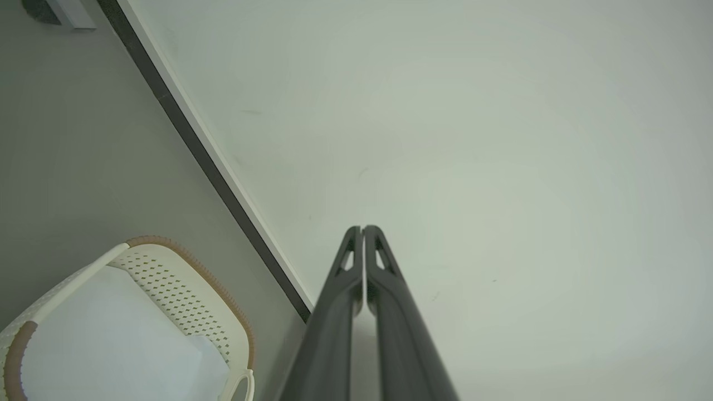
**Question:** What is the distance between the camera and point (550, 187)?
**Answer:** ~0.581 m

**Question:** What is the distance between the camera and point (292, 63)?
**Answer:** ~0.524 m

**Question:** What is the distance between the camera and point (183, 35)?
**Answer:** ~0.521 m

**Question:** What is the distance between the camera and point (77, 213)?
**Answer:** ~0.404 m

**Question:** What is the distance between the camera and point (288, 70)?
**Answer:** ~0.531 m

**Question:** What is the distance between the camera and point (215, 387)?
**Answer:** ~0.444 m

